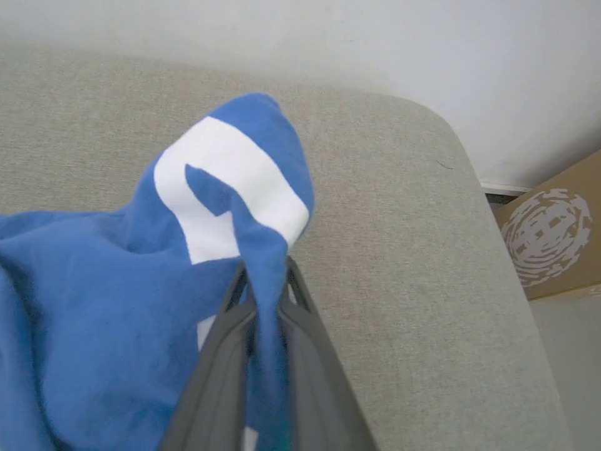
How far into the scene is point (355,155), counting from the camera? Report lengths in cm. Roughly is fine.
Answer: Maybe 31 cm.
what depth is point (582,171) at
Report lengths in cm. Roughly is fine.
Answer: I'd say 65 cm.
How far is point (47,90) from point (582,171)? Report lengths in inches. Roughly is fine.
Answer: roughly 35 in
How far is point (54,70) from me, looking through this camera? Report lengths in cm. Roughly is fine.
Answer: Approximately 26 cm.
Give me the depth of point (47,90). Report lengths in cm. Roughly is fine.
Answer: Estimated at 24 cm.
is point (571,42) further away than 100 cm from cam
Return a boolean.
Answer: false
